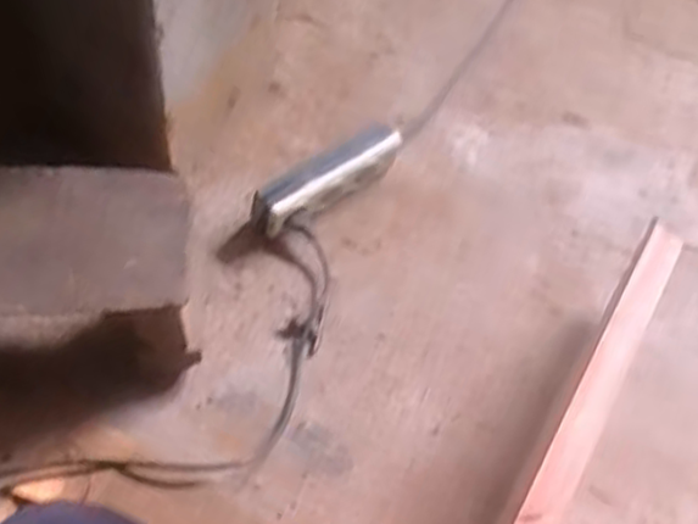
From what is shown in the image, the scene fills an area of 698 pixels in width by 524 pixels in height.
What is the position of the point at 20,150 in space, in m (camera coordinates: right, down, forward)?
(-0.345, -0.117, 0.901)

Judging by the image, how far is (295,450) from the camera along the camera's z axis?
0.824m

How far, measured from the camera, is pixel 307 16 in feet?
3.956

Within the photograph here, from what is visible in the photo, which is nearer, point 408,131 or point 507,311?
point 507,311

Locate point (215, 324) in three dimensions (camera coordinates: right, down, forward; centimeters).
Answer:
(-13.8, 6.5, 89.1)

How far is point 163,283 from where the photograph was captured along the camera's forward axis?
76.2 cm

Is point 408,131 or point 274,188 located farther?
point 408,131

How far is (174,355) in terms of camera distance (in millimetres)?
780

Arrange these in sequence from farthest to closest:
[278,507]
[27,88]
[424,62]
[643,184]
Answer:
1. [424,62]
2. [643,184]
3. [27,88]
4. [278,507]

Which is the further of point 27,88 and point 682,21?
point 682,21

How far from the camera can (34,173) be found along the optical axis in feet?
2.703

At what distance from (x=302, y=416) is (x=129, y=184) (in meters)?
0.278

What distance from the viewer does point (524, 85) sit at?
116.7 centimetres

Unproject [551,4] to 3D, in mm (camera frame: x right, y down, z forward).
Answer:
(295, -376, 1280)

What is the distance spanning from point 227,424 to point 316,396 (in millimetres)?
92

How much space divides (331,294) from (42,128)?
34.9 centimetres

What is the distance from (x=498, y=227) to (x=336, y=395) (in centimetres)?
29.3

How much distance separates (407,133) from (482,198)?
5.09 inches

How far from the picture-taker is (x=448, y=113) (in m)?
1.118

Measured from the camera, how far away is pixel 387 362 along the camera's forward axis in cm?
89.0

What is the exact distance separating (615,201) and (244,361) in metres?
0.492

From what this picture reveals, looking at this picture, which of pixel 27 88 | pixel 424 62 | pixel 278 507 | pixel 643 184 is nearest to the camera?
pixel 278 507

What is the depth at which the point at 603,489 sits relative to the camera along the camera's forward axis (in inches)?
32.59
